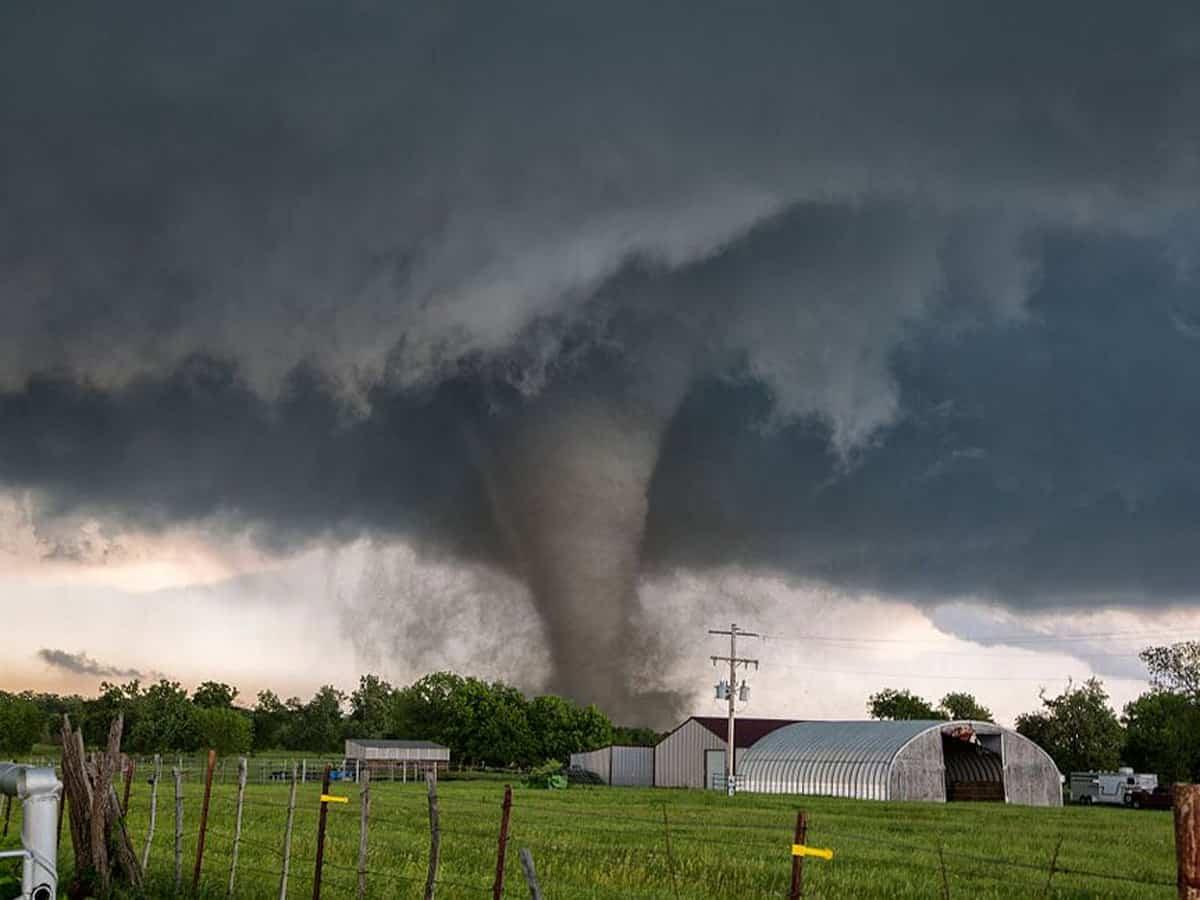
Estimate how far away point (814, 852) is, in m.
11.062
